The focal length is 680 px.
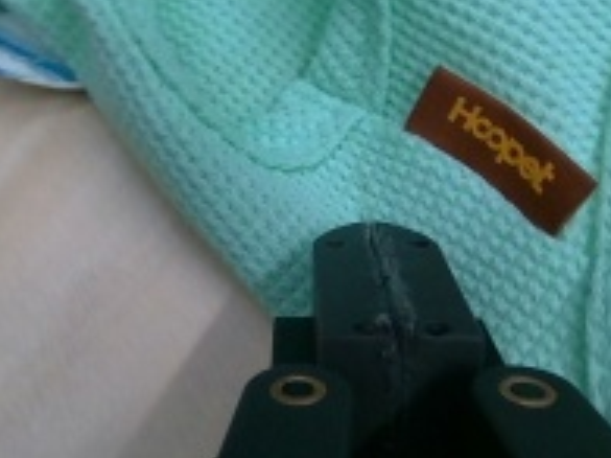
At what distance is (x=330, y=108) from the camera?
101mm

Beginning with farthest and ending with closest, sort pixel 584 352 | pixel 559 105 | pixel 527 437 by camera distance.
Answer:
pixel 559 105 > pixel 584 352 > pixel 527 437

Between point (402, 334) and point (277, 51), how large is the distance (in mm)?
51

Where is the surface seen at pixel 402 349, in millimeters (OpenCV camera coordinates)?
(11, 14, 76)

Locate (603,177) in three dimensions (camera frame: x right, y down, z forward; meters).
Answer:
(0.050, -0.009, 0.113)

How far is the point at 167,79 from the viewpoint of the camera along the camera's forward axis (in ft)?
0.34

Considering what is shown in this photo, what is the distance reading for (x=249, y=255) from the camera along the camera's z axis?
9.8cm

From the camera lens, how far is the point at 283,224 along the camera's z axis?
9.7 centimetres

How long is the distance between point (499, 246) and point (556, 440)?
0.128 ft

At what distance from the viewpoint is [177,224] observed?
0.380ft

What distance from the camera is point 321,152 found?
9.9 cm

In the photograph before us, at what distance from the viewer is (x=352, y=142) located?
10.0 cm

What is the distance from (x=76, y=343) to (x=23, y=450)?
0.02 m

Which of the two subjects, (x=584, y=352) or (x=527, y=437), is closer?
(x=527, y=437)

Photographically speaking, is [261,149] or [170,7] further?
[170,7]

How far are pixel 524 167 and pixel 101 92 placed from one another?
7.3 centimetres

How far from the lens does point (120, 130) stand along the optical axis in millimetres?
121

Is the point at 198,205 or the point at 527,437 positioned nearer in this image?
the point at 527,437

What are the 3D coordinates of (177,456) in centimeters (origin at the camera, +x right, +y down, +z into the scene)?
(-2.0, 3.5, 10.6)

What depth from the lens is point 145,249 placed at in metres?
0.12

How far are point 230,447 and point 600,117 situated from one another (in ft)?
0.29

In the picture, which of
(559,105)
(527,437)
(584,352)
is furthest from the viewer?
(559,105)

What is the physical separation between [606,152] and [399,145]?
38mm
